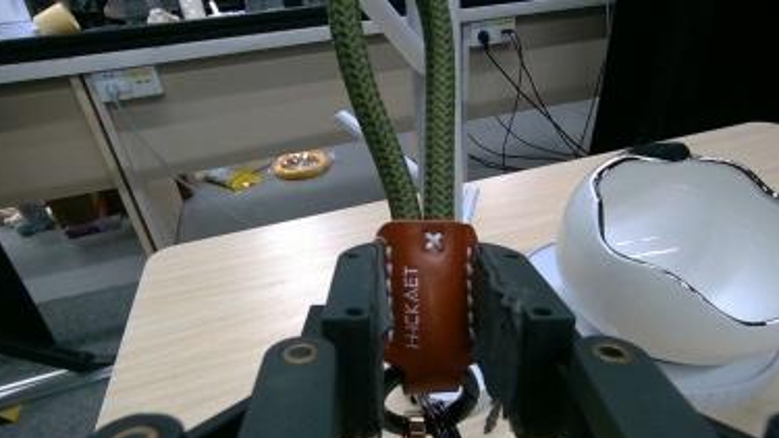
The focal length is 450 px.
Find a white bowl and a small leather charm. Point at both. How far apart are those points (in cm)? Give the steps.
White bowl: pixel (694, 254), depth ≈ 30.0 cm
Small leather charm: pixel (426, 245), depth ≈ 9.0 cm
Offset in the image plane ≈ 19.5 cm
Depth offset = 30.0 − 9.0 = 21.0 cm
Straight-line distance = √(offset in the image plane² + depth offset²) = √(19.5² + 21.0²) = 28.7 cm
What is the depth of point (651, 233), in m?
0.304
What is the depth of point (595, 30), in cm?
162.6
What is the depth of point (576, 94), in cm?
175.0
